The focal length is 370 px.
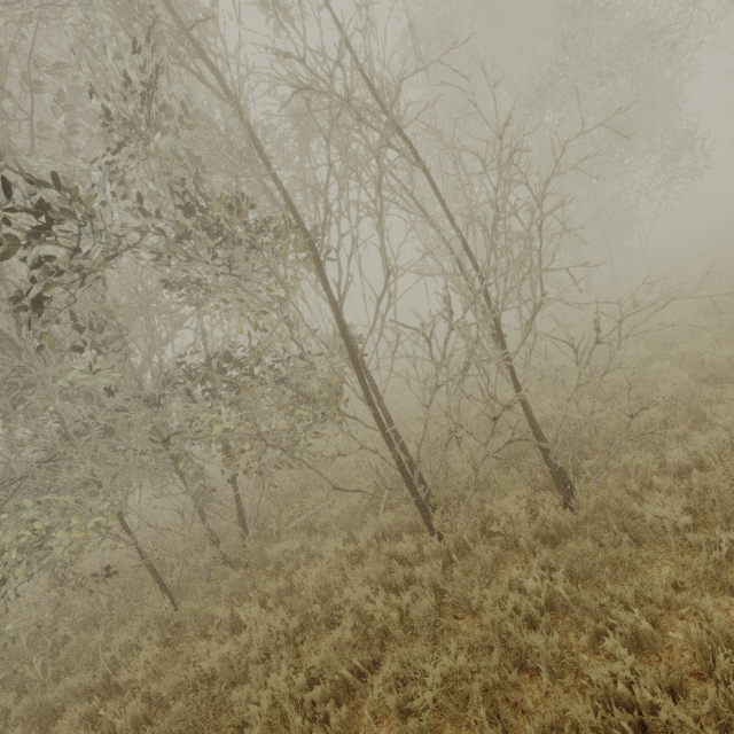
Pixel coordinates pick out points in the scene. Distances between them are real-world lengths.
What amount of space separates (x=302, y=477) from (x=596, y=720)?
6.98 m

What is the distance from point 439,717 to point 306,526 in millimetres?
4357

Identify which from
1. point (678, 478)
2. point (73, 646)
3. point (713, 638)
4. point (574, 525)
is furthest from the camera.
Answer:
point (73, 646)

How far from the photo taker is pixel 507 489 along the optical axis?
5.57 m

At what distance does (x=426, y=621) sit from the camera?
4160 mm

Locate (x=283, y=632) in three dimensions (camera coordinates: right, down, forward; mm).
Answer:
(-1067, 3408, 4711)

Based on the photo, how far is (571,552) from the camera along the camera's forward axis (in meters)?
4.00

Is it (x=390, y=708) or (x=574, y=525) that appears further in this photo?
(x=574, y=525)

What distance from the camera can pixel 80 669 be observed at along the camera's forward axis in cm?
549

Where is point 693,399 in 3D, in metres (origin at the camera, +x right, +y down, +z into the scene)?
(5.20, 0.52, 5.84)

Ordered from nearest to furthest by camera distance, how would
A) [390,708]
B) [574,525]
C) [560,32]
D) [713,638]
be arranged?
[713,638]
[390,708]
[574,525]
[560,32]

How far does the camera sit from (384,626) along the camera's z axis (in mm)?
4340

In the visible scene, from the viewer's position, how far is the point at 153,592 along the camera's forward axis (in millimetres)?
6434

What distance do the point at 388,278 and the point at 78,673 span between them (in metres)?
7.26

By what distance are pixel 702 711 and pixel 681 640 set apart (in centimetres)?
82

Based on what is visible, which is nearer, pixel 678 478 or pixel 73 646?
pixel 678 478

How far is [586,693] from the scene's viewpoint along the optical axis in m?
2.80

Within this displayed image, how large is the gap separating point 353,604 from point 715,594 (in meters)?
3.67

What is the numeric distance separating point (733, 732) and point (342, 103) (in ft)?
21.9

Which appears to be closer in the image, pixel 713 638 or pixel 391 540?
pixel 713 638

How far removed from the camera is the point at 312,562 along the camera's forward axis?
6000 mm

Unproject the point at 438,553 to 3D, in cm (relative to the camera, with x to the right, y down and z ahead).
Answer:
(99, 257, 507)

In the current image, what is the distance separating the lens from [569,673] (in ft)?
10.4
